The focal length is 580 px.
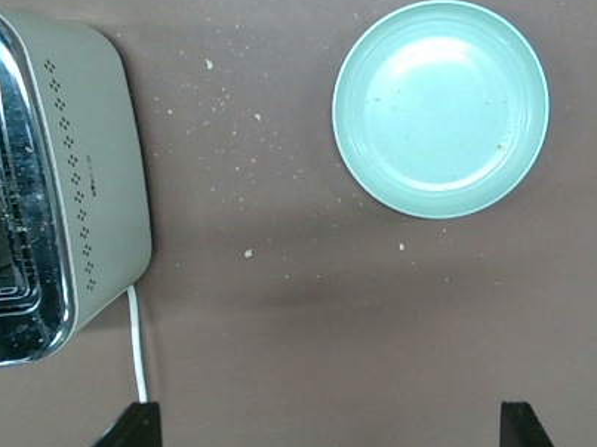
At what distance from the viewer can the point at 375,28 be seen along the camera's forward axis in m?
0.492

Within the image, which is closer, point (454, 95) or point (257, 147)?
point (454, 95)

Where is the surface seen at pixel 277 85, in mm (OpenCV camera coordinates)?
(-19, -130, 539)

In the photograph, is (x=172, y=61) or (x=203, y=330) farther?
(x=203, y=330)

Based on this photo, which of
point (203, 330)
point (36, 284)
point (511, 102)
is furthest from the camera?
point (203, 330)

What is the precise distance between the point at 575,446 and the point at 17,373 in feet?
1.953

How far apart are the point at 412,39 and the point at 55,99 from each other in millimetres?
298

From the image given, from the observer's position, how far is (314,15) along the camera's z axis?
52.0 centimetres

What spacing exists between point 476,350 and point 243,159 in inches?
12.05

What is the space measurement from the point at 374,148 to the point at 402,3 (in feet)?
0.445

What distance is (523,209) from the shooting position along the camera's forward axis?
54.4 centimetres

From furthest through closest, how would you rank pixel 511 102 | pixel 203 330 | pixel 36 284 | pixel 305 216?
1. pixel 203 330
2. pixel 305 216
3. pixel 511 102
4. pixel 36 284

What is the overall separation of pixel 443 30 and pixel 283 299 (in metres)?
0.304

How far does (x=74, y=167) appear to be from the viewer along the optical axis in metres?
0.425

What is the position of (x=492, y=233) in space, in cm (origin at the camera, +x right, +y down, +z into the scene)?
(19.2, 1.0, 55.3)

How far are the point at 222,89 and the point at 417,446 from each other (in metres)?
0.422

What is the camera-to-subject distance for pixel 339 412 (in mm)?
614

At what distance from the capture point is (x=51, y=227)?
1.317 ft

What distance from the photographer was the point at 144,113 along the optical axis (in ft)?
1.826

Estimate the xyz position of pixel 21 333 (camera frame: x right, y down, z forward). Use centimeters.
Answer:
(-18.7, 7.4, 41.8)

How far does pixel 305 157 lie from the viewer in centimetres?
55.2

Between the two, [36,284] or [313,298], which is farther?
[313,298]

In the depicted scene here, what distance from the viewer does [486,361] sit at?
1.921ft
